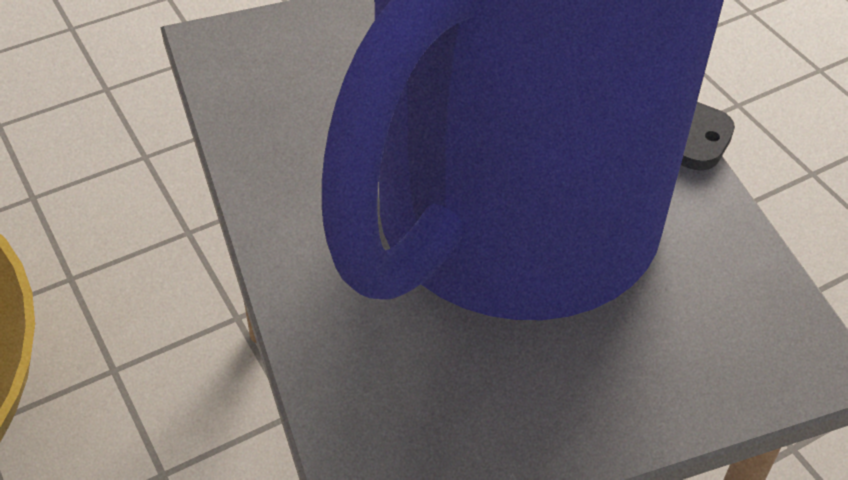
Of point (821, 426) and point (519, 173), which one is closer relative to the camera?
point (519, 173)

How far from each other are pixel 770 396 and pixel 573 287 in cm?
4.9

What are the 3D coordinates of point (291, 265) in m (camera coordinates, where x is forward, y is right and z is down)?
(0.272, -0.032, 0.006)

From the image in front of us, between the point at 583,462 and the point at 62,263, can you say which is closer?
the point at 583,462

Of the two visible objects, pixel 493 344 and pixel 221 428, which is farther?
pixel 221 428

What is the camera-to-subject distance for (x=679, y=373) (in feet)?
0.83

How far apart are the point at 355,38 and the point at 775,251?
0.13 meters

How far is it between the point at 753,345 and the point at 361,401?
90 mm

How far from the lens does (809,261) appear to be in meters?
0.45

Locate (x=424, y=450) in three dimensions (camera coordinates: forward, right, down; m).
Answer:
(0.240, 0.000, 0.044)

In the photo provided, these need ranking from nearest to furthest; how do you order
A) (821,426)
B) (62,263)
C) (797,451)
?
(821,426)
(797,451)
(62,263)

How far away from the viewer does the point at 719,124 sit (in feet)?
0.99

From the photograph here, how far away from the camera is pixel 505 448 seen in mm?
241

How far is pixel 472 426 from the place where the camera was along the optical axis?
0.24 meters

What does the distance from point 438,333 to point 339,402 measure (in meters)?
0.03

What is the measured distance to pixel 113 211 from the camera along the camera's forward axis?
1.522 feet

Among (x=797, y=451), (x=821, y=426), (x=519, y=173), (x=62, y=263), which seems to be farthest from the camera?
(x=62, y=263)

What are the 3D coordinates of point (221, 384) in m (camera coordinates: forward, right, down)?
(0.411, -0.073, 0.052)

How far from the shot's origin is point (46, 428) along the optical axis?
15.66 inches

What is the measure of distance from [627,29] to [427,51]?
0.04 meters

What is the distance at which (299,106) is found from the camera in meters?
0.31

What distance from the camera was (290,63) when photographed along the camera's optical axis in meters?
0.32

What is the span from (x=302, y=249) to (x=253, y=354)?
0.15m
